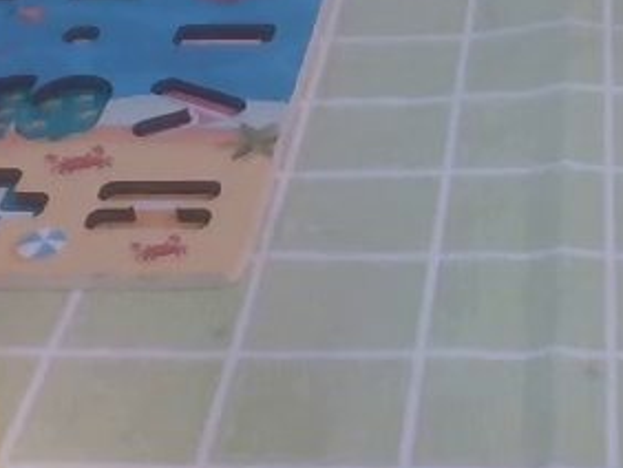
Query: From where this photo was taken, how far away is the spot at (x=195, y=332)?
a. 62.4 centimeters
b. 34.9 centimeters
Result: b. 34.9 centimeters
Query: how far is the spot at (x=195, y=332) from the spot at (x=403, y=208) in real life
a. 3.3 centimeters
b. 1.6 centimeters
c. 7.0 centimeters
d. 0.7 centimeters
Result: c. 7.0 centimeters
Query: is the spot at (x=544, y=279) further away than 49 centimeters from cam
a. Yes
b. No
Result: b. No
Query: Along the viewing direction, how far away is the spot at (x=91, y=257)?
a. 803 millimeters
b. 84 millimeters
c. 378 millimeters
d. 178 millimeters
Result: c. 378 millimeters
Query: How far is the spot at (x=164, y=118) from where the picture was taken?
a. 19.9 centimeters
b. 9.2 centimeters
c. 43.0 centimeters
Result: c. 43.0 centimeters
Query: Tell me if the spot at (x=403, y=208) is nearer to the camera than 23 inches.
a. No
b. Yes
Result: b. Yes
